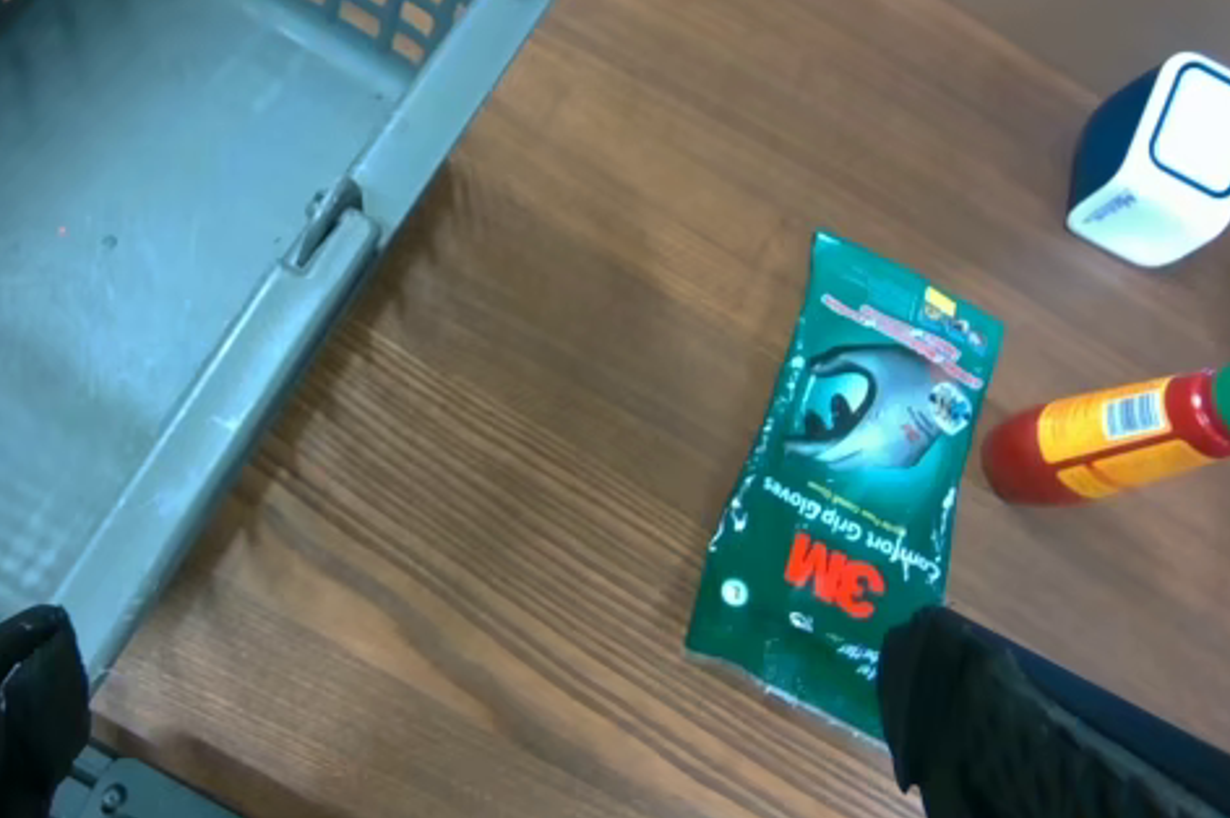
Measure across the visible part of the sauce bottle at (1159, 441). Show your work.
Actual size ≈ 4.8 cm
Edges: (1145, 384), (1168, 475)
Size in the image = √((1168 − 1145)² + (475 − 384)²) = 94 px
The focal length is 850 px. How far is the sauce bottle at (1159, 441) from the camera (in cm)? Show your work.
Distance from the camera = focal length × actual size / size in the image = 850 × 4.8 / 94 = 43.4 cm
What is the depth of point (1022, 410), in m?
0.56
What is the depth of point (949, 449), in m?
0.50
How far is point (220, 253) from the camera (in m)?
0.44
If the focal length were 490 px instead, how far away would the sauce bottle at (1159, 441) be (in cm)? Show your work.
Distance from the camera = focal length × actual size / size in the image = 490 × 4.8 / 94 = 25.0 cm
